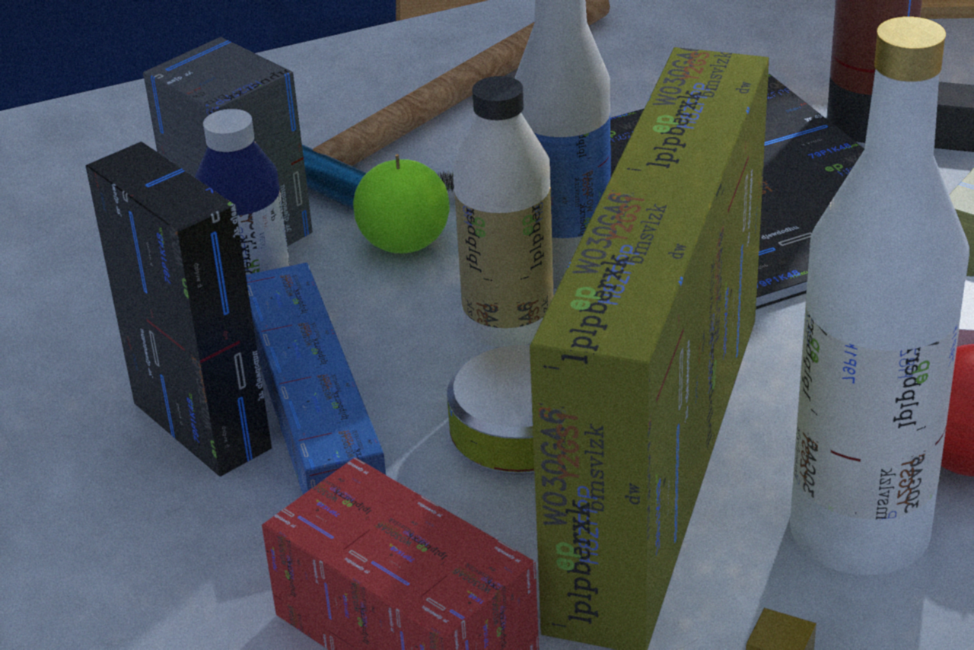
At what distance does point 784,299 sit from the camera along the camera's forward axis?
116.7 cm

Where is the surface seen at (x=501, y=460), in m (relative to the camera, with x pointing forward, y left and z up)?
(1.033, -0.008, -0.077)

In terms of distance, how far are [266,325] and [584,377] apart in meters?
0.327

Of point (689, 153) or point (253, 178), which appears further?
point (253, 178)

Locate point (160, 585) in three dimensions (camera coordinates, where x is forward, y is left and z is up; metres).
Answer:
(0.982, 0.177, -0.141)

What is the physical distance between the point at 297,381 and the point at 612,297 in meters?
0.268

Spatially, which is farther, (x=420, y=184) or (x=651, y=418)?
(x=420, y=184)

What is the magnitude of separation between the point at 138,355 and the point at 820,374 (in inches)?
15.99

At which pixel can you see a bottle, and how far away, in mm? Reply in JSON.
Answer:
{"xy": [503, 219], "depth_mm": 1083}

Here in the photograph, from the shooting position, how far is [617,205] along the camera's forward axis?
919 millimetres

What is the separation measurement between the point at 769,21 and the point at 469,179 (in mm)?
496

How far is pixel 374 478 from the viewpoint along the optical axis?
37.19 inches

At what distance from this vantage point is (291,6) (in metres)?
3.495

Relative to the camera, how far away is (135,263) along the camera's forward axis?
3.326ft

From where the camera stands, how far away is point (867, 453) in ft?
3.003

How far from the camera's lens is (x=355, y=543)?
0.905m

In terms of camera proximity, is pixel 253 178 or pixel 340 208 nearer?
pixel 253 178

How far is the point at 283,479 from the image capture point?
1.048 metres
